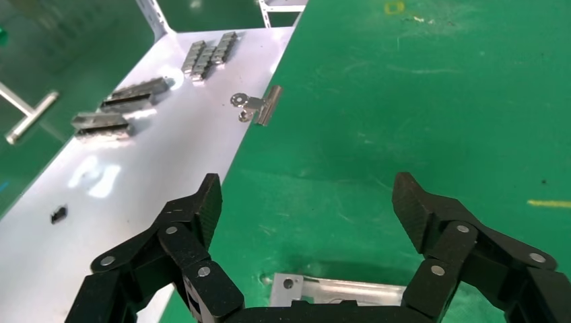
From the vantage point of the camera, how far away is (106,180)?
1.666 feet

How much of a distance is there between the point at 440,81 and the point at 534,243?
0.676ft

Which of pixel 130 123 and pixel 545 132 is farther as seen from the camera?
pixel 130 123

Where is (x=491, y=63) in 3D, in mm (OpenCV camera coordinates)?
(249, -124, 353)

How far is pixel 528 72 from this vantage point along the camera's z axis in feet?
1.094

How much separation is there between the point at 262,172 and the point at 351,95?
0.488ft

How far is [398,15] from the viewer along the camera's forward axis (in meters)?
0.453

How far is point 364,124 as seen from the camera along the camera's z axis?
32.9 cm

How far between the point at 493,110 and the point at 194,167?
0.415 meters

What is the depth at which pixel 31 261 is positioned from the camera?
1.442ft

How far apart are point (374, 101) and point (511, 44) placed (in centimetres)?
19.8

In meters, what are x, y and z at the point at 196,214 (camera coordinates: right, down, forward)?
(-0.038, 0.021, 0.123)

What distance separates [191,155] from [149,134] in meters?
0.118

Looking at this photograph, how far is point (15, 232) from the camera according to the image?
18.90 inches

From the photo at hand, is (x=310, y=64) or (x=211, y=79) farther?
(x=211, y=79)

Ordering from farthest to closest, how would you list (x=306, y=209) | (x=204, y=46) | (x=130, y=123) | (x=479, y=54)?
(x=204, y=46), (x=130, y=123), (x=479, y=54), (x=306, y=209)

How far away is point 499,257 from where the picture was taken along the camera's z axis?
100mm

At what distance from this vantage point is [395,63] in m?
0.385

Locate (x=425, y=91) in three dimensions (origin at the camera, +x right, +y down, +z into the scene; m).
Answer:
(0.165, -0.088, 0.344)

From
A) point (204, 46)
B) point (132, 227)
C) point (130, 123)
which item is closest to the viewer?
point (132, 227)

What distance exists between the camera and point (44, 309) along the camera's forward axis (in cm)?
38.8

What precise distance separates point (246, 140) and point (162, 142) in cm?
26.0
